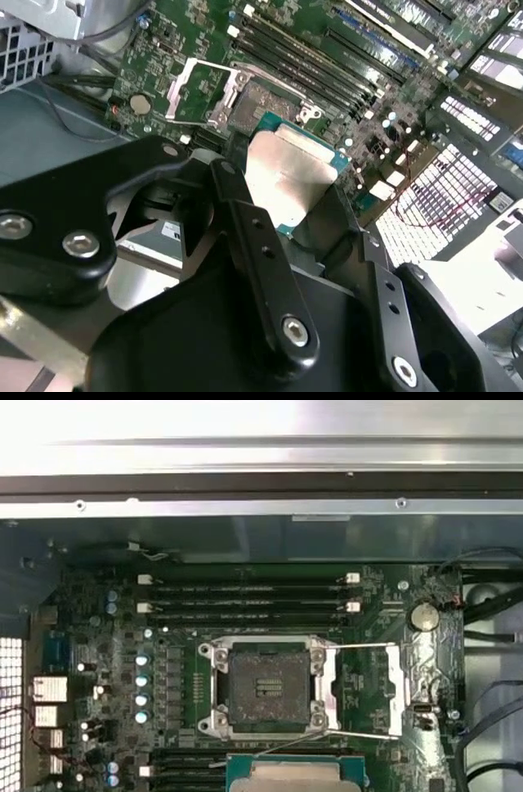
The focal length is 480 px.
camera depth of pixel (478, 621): 14 inches
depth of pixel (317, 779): 6 inches
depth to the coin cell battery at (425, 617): 13 inches
